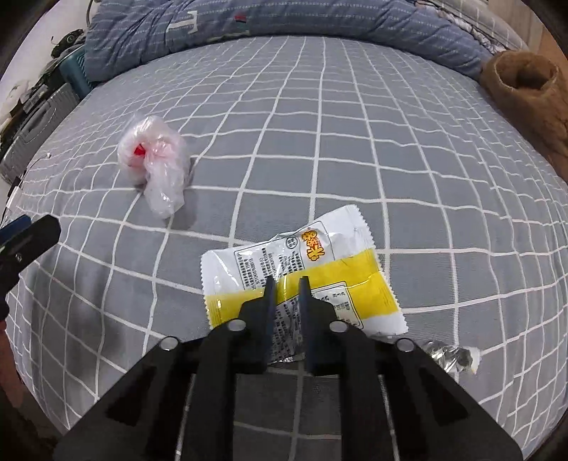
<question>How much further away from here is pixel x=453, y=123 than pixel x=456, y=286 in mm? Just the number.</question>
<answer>100</answer>
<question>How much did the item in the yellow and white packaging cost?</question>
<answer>Can't tell from the photo</answer>
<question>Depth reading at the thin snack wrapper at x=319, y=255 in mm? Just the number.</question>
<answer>114</answer>
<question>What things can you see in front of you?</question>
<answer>Wrappers, a crumpled plastic bag, bedding, something brown and fuzzy</answer>
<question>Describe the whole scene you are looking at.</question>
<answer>Your dark gripper is reaching over a grey quilted cover with a pale grid pattern. A yellow and white wrapper lies near the gripper tips, with a shiny silver wrapper to the right and a crumpled clear bag with some red in it further back on the left. Folded blue-grey bedding runs along the far edge, and something brown and fuzzy sits at the right.</answer>
